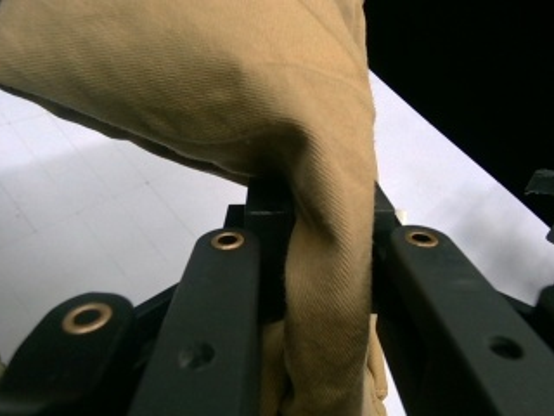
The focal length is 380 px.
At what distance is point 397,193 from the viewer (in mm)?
431

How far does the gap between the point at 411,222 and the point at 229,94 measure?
371mm

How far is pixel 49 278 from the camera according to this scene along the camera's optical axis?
249mm

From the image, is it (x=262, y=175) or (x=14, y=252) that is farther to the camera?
(x=14, y=252)

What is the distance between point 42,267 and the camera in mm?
252

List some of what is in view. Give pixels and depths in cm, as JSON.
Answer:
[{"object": "tan cloth", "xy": [264, 130], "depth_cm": 8.2}]

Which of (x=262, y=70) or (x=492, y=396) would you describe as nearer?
(x=492, y=396)

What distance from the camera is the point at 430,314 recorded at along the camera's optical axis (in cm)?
6.0

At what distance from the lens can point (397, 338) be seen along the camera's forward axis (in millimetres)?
79

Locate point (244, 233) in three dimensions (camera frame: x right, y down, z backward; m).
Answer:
(-0.007, 0.006, -0.084)

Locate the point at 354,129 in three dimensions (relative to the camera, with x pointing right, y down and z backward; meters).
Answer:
(0.018, -0.018, -0.087)

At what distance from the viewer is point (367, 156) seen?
0.285ft

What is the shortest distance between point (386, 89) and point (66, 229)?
469 mm

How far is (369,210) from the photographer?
8.3cm

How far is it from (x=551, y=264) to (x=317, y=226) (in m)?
0.499

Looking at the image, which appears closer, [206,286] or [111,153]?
[206,286]

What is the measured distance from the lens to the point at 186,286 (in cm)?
6.6

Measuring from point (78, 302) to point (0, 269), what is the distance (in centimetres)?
23.0
